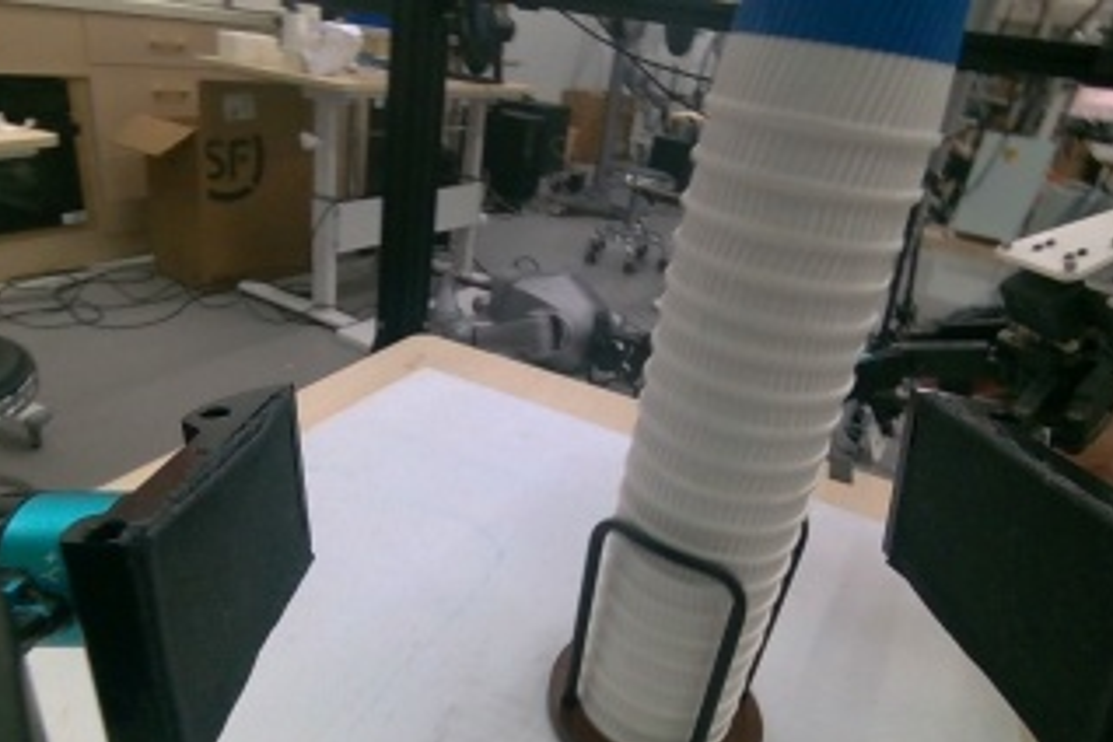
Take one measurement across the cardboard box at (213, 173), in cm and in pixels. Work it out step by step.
Physical span ≈ 62.0 cm
Opposite edges: (213, 82), (213, 285)
Span in pixels = 285 − 82 = 203 px
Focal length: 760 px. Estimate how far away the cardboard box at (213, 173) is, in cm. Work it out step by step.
Distance = focal length × physical span ÷ span in pixels = 760 × 62.0 ÷ 203 = 232.1 cm
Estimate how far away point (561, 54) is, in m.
4.48
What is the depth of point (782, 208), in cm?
23.8
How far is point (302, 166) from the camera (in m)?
2.56
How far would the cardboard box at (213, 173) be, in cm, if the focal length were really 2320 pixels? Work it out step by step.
Distance = focal length × physical span ÷ span in pixels = 2320 × 62.0 ÷ 203 = 708.6 cm
